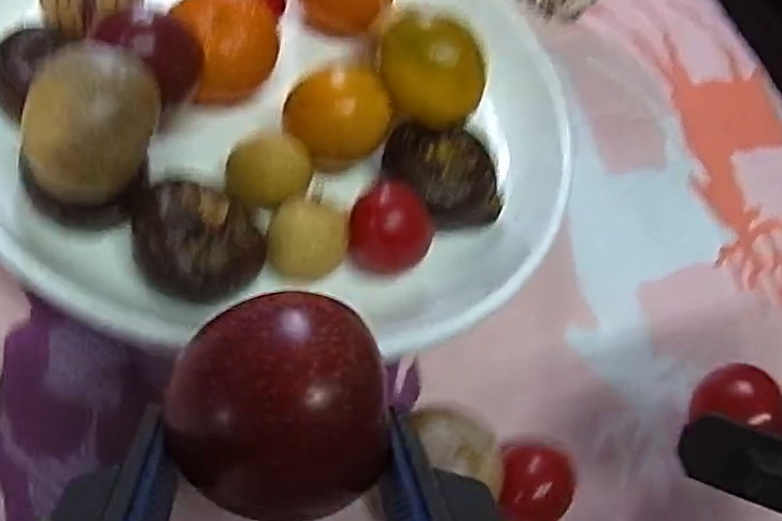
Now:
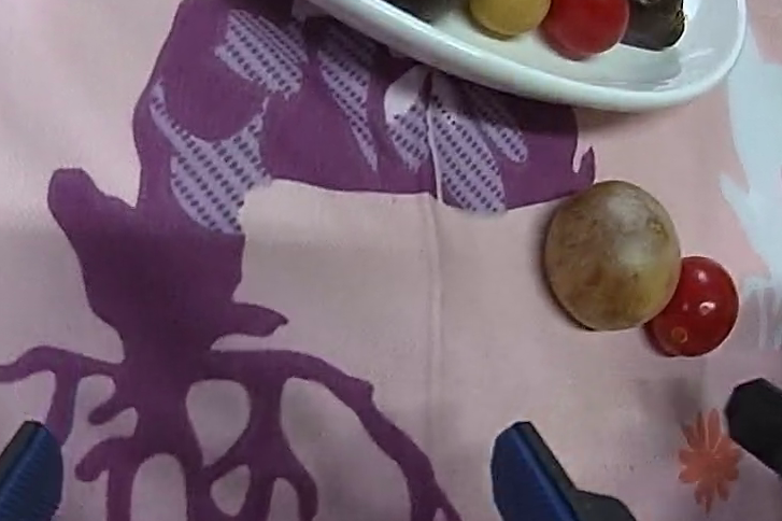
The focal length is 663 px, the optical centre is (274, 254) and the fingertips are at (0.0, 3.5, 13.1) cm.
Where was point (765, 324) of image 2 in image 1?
[626, 460]
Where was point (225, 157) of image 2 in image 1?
[71, 472]
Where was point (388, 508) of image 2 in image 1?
out of view
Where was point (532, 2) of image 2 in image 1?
[329, 251]
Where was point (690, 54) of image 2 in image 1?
[513, 228]
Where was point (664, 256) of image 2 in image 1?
[476, 476]
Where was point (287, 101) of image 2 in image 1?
[113, 415]
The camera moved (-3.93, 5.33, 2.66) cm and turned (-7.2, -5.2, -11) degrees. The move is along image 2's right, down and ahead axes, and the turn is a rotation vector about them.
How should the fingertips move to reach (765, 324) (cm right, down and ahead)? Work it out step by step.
In image 1: (626, 460)
Lens distortion: too large to triangulate
Depth by eye ~ 19.6 cm
Right of the camera ~ 18.3 cm
Down from the camera ~ 2.6 cm
From the fingertips = (right, down, depth) - fingertips = (18.3, 2.6, 19.6) - (0.0, 3.5, 13.1) = (18.3, -0.9, 6.5) cm
Between the fingers? no
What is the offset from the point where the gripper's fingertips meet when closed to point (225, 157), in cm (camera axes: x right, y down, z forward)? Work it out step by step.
In image 1: (71, 472)
Lens distortion: too large to triangulate
Depth by eye ~ 16.2 cm
Right of the camera = (x - centre x) * depth / focal length = (225 - 274) * 16.2 / 663 = -1.2 cm
Down from the camera = (y - centre y) * depth / focal length = (157 - 254) * 16.2 / 663 = -2.4 cm
From the fingertips = (right, down, depth) - fingertips = (-1.2, -2.4, 16.2) - (0.0, 3.5, 13.1) = (-1.2, -5.9, 3.1) cm
Between the fingers? no
